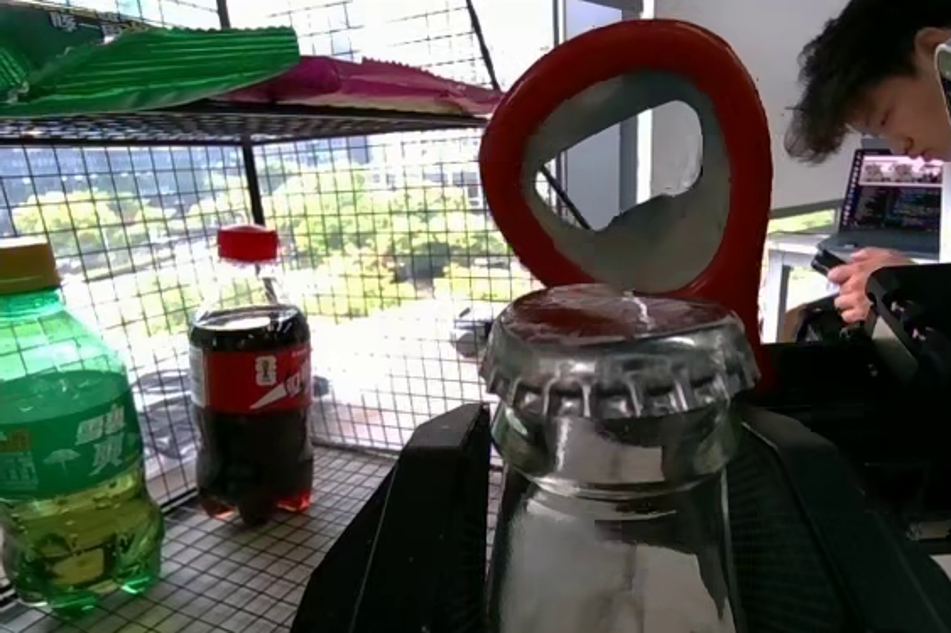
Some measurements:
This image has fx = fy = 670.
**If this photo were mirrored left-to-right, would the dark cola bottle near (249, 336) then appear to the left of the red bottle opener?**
no

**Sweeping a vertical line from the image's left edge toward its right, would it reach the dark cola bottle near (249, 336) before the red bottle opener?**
yes

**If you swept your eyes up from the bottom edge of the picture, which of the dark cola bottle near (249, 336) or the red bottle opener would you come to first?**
the dark cola bottle

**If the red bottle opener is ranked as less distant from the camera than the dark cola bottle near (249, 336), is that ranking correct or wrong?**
correct

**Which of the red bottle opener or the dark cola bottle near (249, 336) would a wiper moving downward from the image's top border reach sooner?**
the red bottle opener

